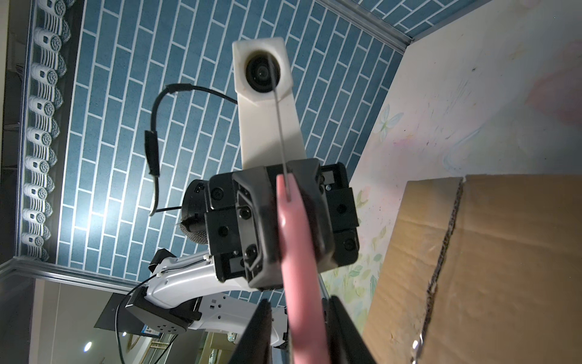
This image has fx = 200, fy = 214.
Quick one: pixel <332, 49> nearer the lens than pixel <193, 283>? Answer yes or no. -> No
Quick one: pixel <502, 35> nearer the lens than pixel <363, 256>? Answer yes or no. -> Yes
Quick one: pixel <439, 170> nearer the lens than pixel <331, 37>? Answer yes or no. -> Yes
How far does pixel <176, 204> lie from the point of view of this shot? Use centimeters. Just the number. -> 67.8
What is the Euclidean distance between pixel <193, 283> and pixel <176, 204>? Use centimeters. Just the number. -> 46.5
